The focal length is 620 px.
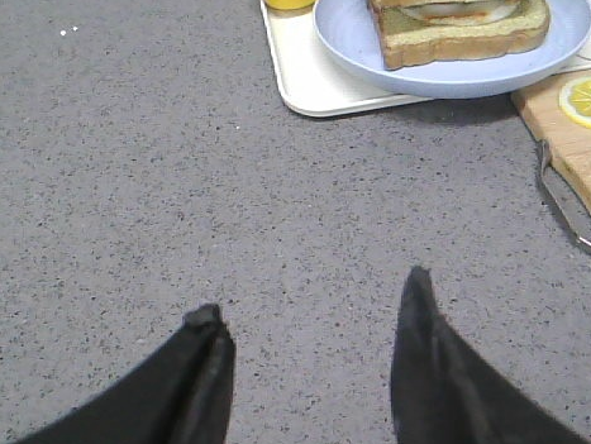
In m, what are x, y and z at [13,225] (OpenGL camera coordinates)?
(-0.195, -0.002, -0.442)

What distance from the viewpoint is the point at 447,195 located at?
0.43m

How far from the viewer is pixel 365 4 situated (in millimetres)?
546

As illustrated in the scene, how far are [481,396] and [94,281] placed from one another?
35.6cm

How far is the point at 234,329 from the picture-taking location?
0.38 metres

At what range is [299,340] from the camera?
0.37 meters

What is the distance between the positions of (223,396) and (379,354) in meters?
0.26

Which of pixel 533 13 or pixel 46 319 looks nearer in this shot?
pixel 46 319

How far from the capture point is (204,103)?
0.51 m

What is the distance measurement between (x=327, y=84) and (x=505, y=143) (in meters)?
0.15

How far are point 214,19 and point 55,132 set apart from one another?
0.18m

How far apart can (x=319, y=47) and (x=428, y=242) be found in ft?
0.74

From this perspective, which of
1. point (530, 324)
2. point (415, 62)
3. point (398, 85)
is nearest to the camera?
point (530, 324)

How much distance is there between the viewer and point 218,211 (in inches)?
17.12

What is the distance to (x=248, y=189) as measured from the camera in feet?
1.46

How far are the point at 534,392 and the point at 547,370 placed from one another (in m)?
0.02

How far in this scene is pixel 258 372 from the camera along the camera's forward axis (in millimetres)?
356

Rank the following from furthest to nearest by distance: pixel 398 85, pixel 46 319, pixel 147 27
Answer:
1. pixel 147 27
2. pixel 398 85
3. pixel 46 319

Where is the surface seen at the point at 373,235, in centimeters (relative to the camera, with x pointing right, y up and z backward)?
(5.2, -0.9, -41.0)

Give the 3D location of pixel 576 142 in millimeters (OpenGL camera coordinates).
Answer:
(196, 56, -426)

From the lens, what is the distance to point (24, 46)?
0.58 m

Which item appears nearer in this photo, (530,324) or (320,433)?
(320,433)

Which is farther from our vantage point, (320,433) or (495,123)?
(495,123)
